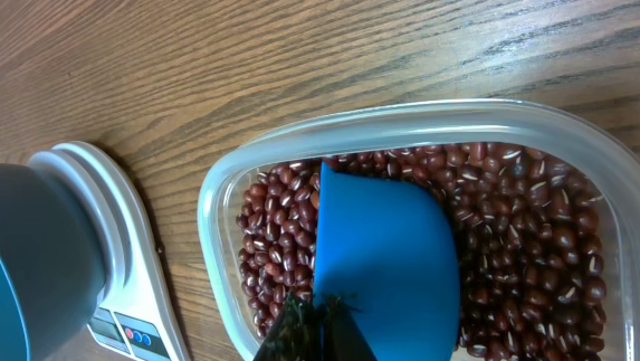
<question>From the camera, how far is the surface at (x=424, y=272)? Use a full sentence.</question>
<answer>In camera coordinates, the surface at (x=424, y=272) has a depth of 11 centimetres.</answer>
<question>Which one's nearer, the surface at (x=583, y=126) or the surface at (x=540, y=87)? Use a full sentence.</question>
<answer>Weighing the surface at (x=583, y=126) against the surface at (x=540, y=87) for camera distance, the nearer is the surface at (x=583, y=126).</answer>
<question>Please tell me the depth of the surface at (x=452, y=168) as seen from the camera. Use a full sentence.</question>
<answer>From the lens, the surface at (x=452, y=168) is about 13 centimetres away.</answer>
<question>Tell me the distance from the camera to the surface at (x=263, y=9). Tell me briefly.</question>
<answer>The surface at (x=263, y=9) sits 20 centimetres from the camera.</answer>
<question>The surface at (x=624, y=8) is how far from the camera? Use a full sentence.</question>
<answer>Measured from the camera, the surface at (x=624, y=8) is 12 centimetres away.</answer>
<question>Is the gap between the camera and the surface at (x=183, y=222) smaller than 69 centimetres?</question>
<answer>Yes.</answer>
